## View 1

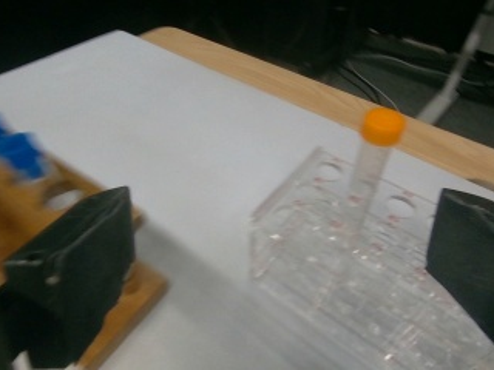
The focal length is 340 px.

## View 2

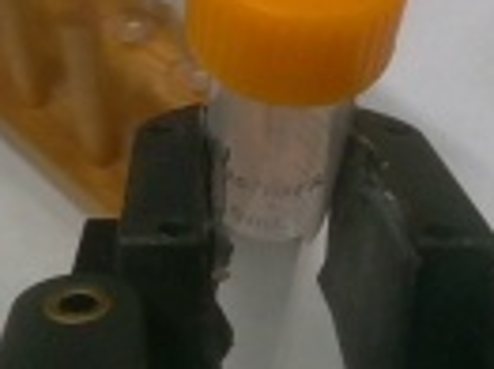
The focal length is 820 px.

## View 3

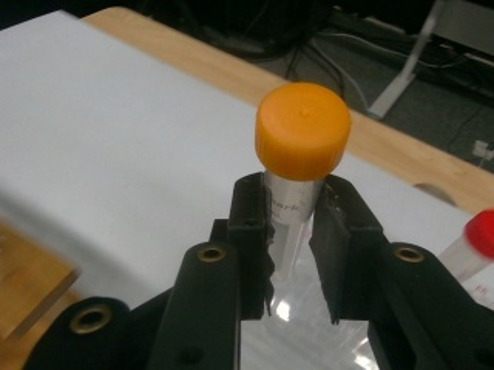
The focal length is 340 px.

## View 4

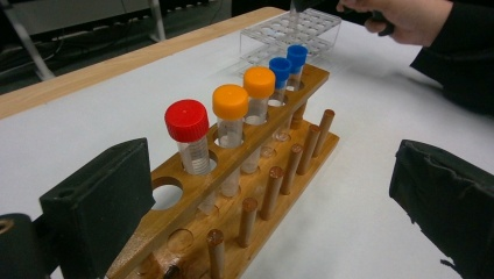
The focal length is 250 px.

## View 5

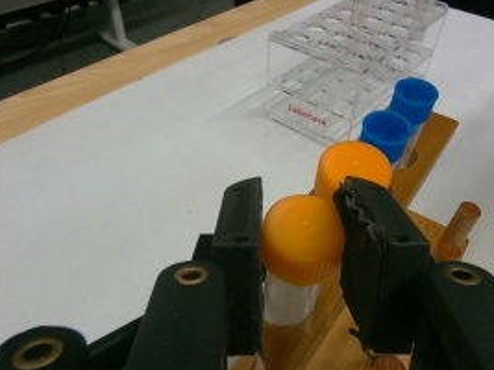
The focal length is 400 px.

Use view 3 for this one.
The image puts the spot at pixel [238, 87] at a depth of 43.6 cm.
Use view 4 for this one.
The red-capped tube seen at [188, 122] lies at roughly 11.7 cm from the camera.
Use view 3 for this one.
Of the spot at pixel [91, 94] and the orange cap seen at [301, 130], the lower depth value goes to the orange cap seen at [301, 130].
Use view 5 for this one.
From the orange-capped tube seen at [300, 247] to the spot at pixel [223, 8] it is 224.4 cm.
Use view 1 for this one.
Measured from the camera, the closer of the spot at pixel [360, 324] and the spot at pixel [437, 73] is the spot at pixel [360, 324].
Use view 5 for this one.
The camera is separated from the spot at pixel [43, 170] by 30.0 cm.
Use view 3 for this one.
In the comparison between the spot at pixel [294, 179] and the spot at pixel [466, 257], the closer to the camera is the spot at pixel [294, 179].
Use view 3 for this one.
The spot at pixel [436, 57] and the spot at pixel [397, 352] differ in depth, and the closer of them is the spot at pixel [397, 352].
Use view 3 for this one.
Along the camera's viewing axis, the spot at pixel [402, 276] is 6.3 cm out.
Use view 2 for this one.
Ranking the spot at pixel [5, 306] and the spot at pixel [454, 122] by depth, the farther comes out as the spot at pixel [454, 122].
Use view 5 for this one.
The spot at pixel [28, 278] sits 23.4 cm from the camera.
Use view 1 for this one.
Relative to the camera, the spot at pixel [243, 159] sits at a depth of 32.9 cm.
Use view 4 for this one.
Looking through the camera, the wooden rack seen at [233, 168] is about 16.7 cm away.
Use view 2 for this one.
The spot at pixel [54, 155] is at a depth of 22.8 cm.
